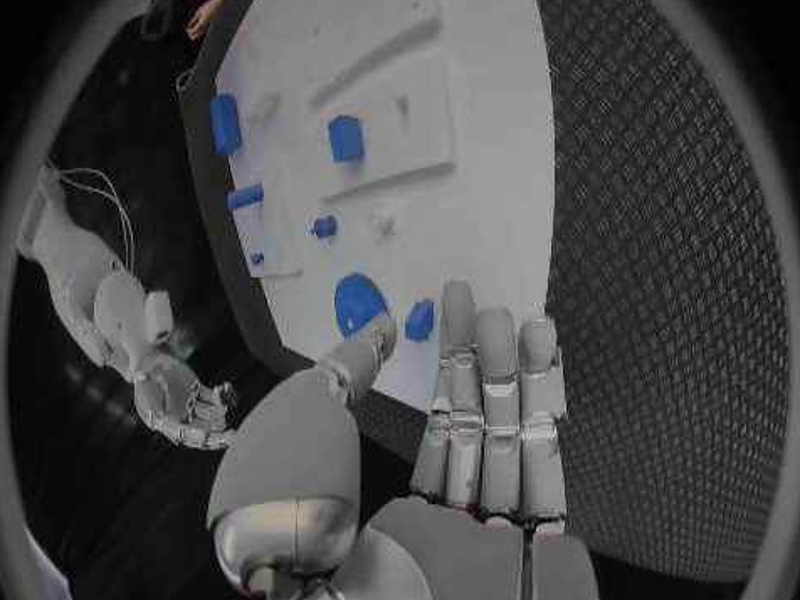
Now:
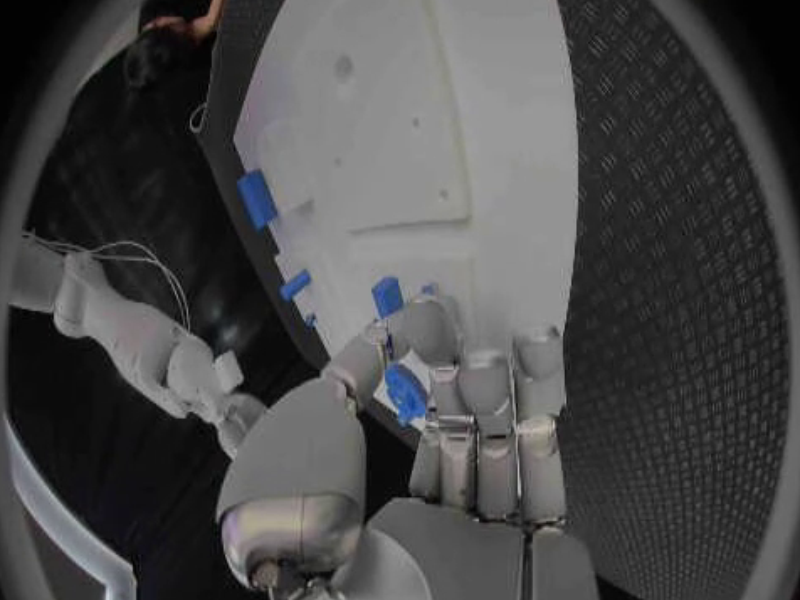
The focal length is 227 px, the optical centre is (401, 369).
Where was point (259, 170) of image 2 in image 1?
[232, 94]
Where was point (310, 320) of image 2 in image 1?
[254, 260]
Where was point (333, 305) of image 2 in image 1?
[282, 222]
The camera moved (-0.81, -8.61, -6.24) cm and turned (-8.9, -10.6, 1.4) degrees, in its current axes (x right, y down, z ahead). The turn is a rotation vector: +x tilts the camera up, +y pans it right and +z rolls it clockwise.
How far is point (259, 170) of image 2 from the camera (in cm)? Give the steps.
Match in image 1: (232, 94)
Lens distortion: too large to triangulate
Depth by eye ≈ 20.9 cm
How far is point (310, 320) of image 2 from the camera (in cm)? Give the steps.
Match in image 1: (254, 260)
Lens distortion: too large to triangulate
Depth by eye ≈ 31.1 cm
